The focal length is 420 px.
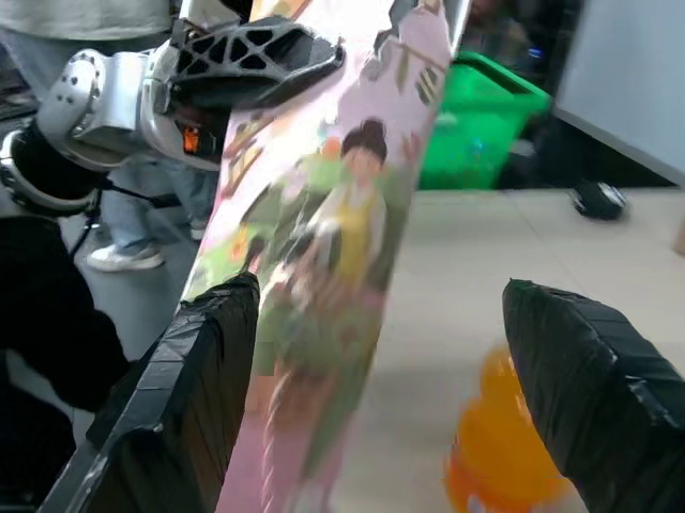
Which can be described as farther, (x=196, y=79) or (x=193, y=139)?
(x=193, y=139)

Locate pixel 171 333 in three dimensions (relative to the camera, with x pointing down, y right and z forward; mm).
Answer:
(13, -27, 69)

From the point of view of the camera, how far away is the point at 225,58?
0.482ft

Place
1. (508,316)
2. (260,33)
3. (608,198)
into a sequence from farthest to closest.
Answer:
1. (608,198)
2. (260,33)
3. (508,316)

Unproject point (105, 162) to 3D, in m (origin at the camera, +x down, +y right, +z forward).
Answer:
(-0.060, -0.150, 0.271)

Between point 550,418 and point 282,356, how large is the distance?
66mm

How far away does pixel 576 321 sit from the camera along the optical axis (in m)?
0.074

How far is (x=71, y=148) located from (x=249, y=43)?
0.585 feet

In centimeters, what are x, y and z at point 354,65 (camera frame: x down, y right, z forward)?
(-5.9, 0.5, 13.0)

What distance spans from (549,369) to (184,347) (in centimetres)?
6.7

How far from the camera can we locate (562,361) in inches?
3.03

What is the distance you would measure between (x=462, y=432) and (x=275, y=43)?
196 mm

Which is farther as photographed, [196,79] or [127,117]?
[127,117]

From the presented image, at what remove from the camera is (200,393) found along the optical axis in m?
0.065

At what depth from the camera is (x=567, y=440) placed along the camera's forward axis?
0.075m

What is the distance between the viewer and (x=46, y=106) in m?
0.255

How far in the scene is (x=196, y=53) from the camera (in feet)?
0.515

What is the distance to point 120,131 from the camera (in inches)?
9.37

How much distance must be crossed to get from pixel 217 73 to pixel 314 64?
0.123ft

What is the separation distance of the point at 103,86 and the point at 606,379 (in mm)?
270

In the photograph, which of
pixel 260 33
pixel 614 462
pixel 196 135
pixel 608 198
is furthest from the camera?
pixel 608 198

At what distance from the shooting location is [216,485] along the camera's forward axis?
2.83 inches

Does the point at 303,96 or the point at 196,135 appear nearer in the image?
the point at 303,96
